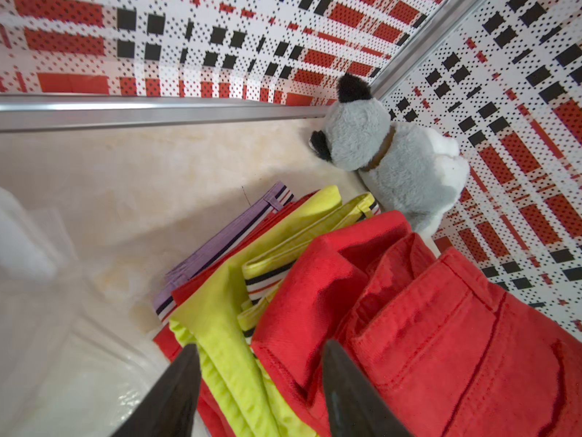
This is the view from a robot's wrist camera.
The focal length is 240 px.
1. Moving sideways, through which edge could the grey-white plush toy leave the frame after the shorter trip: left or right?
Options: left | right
right
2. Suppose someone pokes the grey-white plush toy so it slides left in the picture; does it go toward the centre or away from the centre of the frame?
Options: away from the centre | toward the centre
toward the centre
